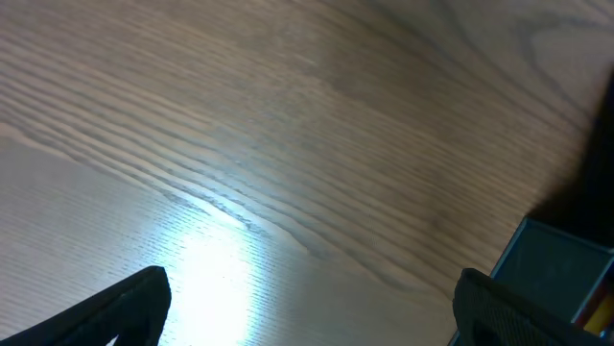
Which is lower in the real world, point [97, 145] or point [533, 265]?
Point [97, 145]
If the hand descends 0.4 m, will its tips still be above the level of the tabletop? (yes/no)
No
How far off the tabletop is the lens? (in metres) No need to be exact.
0.27 m
